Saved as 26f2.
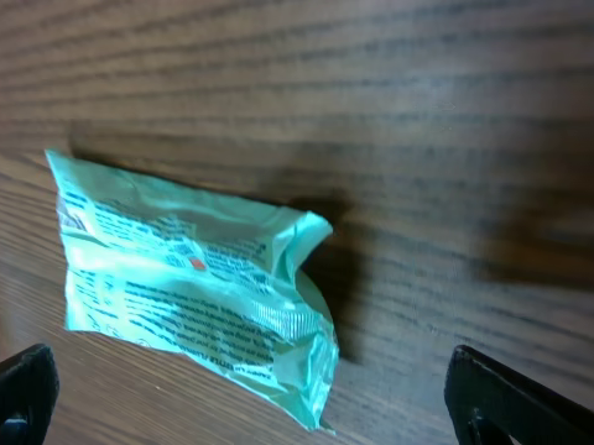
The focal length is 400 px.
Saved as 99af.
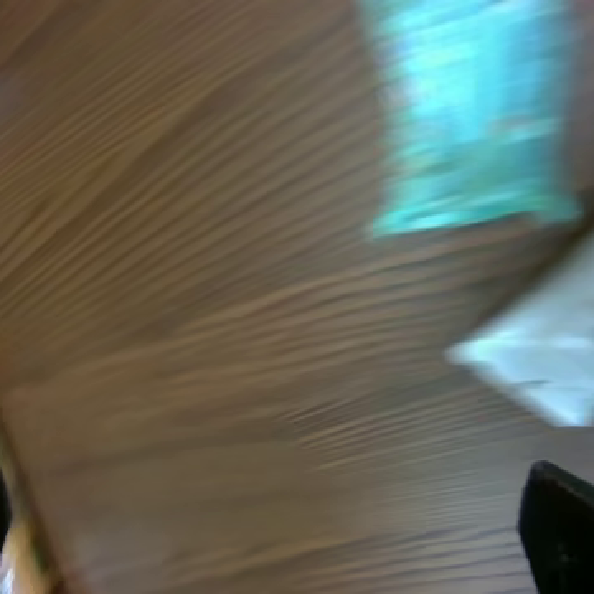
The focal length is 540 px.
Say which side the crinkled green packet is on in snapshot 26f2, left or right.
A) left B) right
A
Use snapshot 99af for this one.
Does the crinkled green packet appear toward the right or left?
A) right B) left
A
